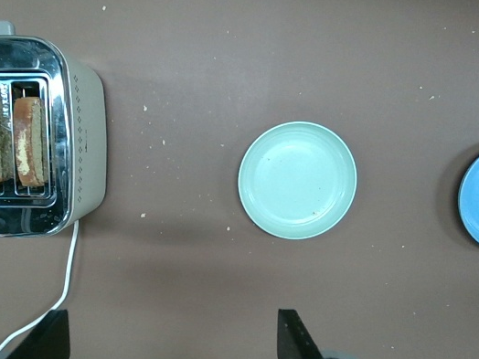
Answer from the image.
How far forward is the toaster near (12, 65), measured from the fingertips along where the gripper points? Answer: About 27 cm.
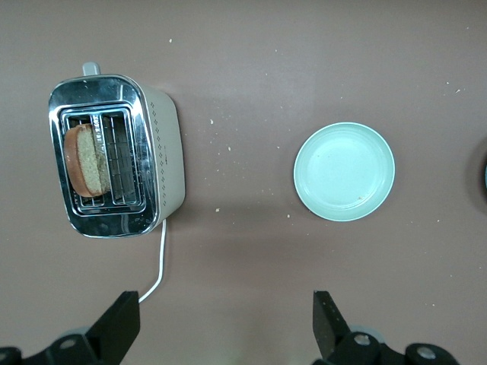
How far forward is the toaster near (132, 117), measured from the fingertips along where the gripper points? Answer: About 28 cm.
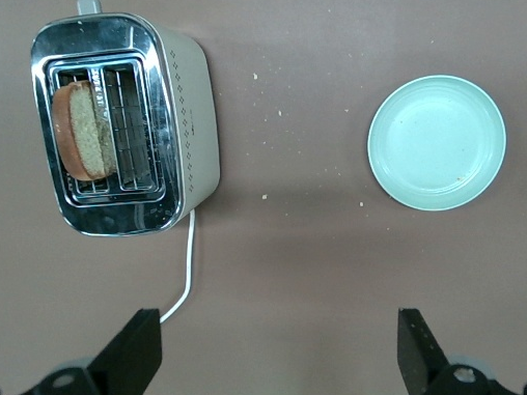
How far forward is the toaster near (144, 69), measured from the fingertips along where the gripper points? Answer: About 28 cm.
